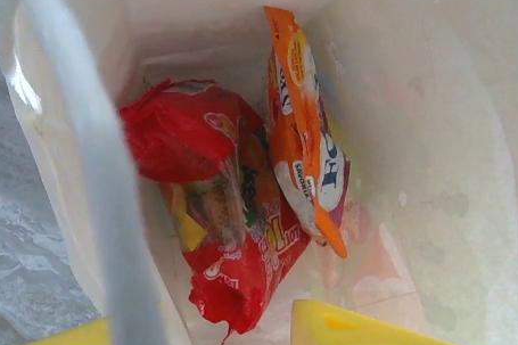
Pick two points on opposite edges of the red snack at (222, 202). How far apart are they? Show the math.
Real span ≈ 15.0 cm
Endpoints: (176, 83), (265, 310)
Span in the image = √((265 - 176)² + (310 - 83)²) = 244 px
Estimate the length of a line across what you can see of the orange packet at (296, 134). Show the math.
Real span ≈ 3.4 cm
Endpoints: (270, 144), (328, 124)
Span in the image = √((328 - 270)² + (144 - 124)²) = 61 px
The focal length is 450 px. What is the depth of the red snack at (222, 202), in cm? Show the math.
Distance = focal length × real span / span in the image = 450 × 15.0 / 244 = 27.7 cm
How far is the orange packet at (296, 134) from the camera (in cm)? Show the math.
Distance = focal length × real span / span in the image = 450 × 3.4 / 61 = 25.1 cm
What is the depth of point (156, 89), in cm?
27.9
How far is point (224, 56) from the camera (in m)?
0.297
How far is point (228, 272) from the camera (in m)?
0.255
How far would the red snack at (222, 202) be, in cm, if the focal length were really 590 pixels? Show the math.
Distance = focal length × real span / span in the image = 590 × 15.0 / 244 = 36.3 cm
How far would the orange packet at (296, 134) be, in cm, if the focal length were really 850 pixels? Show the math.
Distance = focal length × real span / span in the image = 850 × 3.4 / 61 = 47.4 cm
